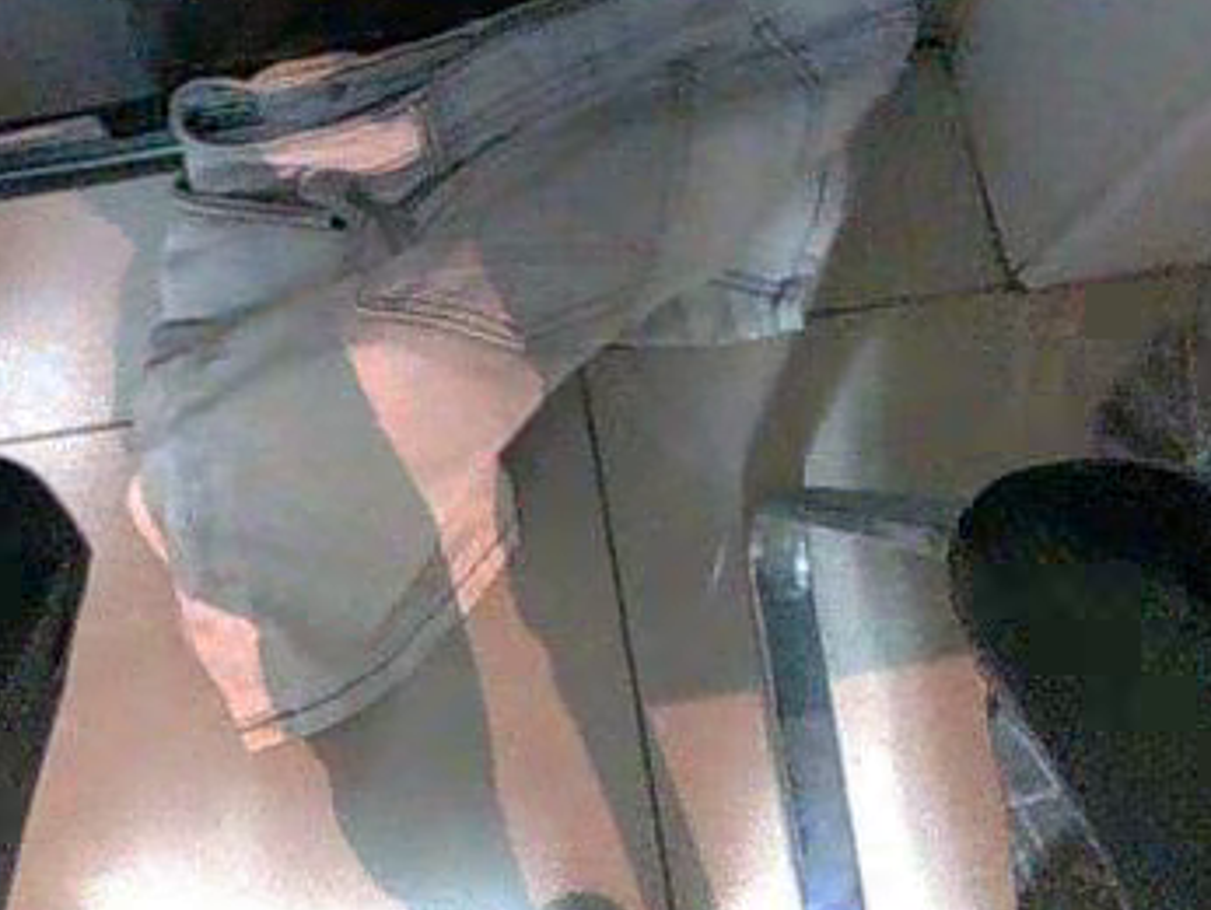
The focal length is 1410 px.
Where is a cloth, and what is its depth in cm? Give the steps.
Position in the image: (418, 225)
Opposite edges: (137, 445), (837, 220)
Apparent size = sqrt((837 - 137)**2 + (445 - 220)**2) = 735 px
Real size ~ 33.0 cm
Distance = focal length * real size / apparent size = 1410 * 33.0 / 735 = 63.3 cm
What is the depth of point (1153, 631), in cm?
8.0
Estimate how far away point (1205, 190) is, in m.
0.540
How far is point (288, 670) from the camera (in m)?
0.631
